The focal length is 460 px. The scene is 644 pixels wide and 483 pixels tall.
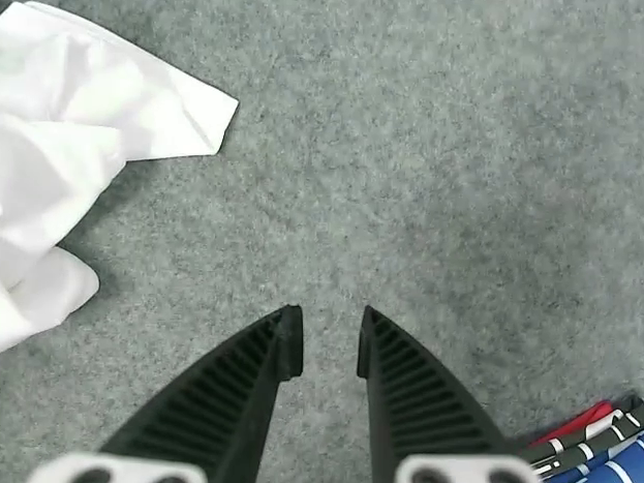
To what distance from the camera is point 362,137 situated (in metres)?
0.253

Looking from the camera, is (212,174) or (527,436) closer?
(212,174)

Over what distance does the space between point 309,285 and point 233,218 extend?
0.184 feet

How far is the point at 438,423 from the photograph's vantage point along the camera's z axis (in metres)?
0.087

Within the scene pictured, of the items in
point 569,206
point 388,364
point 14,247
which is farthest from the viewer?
point 569,206

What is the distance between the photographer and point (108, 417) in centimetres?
25.8

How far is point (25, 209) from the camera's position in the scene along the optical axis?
226mm

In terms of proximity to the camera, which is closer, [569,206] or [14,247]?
[14,247]

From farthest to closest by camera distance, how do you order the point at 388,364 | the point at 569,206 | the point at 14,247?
1. the point at 569,206
2. the point at 14,247
3. the point at 388,364

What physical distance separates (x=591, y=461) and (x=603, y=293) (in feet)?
0.330

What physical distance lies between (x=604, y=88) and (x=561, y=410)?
0.199 metres

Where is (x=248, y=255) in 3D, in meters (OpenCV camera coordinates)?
(-0.040, 0.008, 0.254)

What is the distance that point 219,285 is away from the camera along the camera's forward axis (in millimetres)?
255

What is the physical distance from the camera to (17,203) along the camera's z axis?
8.84 inches

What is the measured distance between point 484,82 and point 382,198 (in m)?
0.085

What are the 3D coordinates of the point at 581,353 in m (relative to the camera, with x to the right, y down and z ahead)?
(0.164, 0.070, 0.291)

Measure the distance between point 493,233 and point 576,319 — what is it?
0.079 m

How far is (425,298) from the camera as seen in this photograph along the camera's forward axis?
0.272 meters

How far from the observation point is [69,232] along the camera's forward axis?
0.788ft

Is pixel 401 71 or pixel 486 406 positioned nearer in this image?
pixel 401 71

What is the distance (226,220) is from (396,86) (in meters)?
0.116

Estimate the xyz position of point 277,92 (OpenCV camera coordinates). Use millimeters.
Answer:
(-23, -77, 243)

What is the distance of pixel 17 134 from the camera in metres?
0.226
